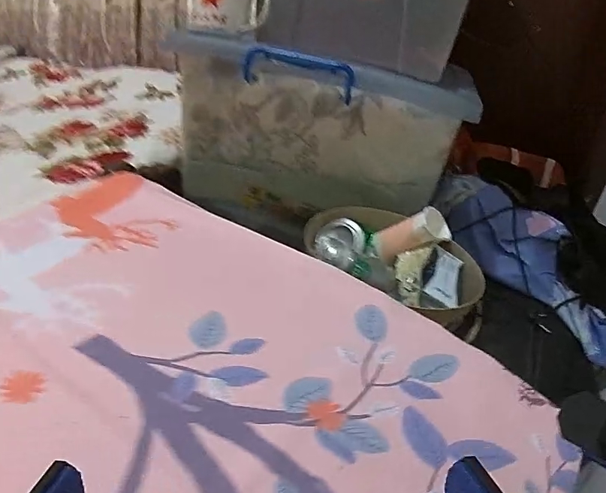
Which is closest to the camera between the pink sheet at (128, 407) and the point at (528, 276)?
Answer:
The pink sheet at (128, 407)
